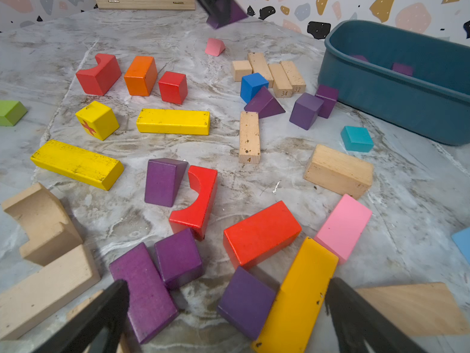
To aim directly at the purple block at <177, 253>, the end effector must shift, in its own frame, down.
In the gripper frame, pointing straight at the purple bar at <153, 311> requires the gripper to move down.
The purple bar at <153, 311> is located 8 centimetres from the end effector's fingertips.
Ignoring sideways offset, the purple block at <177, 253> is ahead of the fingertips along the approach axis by 5 centimetres.
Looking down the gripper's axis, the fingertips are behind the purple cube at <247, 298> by 2 centimetres.
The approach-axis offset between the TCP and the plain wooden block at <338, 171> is 12 centimetres.
